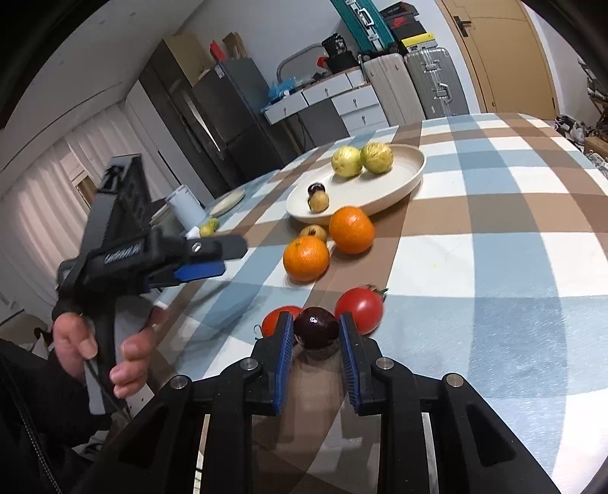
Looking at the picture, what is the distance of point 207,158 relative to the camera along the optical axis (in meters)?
2.51

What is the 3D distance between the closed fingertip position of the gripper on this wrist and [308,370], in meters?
0.04

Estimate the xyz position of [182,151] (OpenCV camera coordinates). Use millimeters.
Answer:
(-1779, -1497, 2505)

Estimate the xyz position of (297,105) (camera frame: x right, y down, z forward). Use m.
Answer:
(-0.146, -1.326, 1.639)

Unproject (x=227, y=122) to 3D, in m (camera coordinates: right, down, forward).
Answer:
(-0.895, -1.436, 1.960)

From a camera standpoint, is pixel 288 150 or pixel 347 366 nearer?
pixel 347 366

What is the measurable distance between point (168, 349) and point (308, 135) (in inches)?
99.46

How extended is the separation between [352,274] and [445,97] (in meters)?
1.78

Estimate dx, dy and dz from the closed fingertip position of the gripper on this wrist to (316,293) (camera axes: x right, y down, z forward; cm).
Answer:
(0.0, -1.0, 7.0)

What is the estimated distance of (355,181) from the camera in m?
0.33

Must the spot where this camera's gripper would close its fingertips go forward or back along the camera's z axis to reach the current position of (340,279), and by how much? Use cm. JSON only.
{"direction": "forward", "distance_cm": 7.0}

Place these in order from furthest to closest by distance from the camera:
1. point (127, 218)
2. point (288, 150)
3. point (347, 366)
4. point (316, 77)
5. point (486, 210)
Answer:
point (288, 150), point (316, 77), point (486, 210), point (127, 218), point (347, 366)

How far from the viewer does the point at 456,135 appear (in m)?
0.32

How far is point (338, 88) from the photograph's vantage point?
57.24 inches

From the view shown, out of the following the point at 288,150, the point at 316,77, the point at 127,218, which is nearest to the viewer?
the point at 127,218

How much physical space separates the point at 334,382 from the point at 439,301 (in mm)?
86

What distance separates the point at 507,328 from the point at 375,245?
0.14 m

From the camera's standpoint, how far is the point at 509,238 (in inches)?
5.45

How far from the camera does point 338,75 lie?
1374mm

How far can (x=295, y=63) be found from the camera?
5.528ft

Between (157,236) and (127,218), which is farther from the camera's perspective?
(127,218)

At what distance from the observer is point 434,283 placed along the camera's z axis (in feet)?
0.49

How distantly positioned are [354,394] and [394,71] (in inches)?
74.50

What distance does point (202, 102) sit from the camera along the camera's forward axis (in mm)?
1828

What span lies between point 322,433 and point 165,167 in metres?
3.84

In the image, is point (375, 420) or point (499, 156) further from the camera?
point (499, 156)

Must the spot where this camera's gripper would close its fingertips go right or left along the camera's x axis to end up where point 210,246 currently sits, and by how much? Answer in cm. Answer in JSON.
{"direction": "left", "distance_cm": 7.2}
